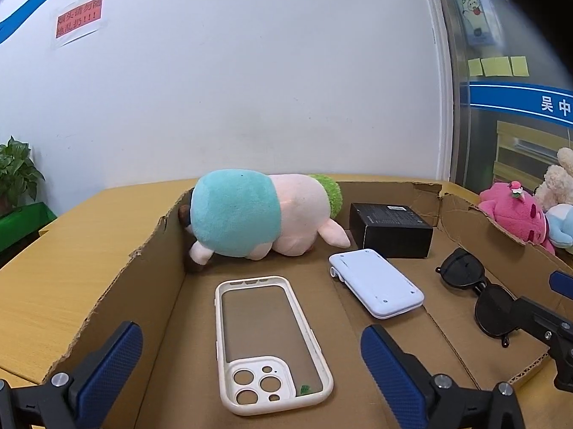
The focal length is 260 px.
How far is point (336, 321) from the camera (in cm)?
22.0
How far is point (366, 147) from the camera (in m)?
0.766
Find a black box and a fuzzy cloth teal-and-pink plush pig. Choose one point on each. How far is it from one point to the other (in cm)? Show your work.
Black box: pixel (392, 230), depth ≈ 29.1 cm
Fuzzy cloth teal-and-pink plush pig: pixel (241, 212), depth ≈ 26.9 cm
Difference in the image plane ≈ 18.7 cm
Depth difference = 29.1 - 26.9 = 2.2 cm
Total distance = sqrt(difference in the image plane^2 + depth difference^2) = sqrt(18.7^2 + 2.2^2) = 18.8 cm
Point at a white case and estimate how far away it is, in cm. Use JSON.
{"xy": [385, 291], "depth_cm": 21.4}
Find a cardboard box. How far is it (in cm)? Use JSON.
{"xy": [168, 421], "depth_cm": 13.8}
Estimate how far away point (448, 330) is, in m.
0.186
